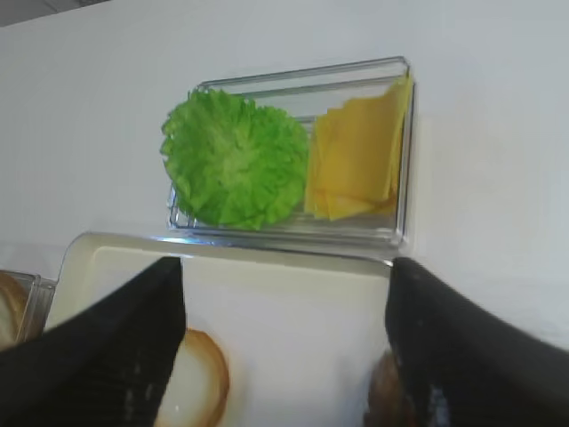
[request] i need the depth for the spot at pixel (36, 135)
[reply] About 59.7 centimetres.
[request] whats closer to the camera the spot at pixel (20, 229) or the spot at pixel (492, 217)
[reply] The spot at pixel (492, 217).
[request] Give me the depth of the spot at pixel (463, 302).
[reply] About 9.2 centimetres.
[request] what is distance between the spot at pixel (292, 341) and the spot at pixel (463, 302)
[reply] About 28.4 centimetres.
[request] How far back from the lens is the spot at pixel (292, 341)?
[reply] About 35.8 centimetres.
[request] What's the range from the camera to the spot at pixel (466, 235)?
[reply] About 32.6 centimetres.
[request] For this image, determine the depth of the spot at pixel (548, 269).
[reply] About 29.7 centimetres.
